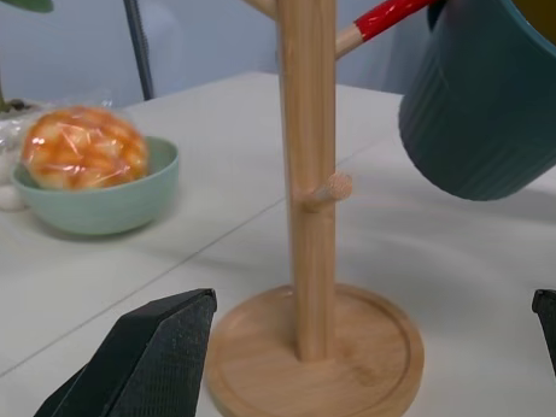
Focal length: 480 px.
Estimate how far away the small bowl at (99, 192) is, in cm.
37.6
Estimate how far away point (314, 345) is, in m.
0.269
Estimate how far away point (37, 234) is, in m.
0.414
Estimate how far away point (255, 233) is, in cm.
41.6
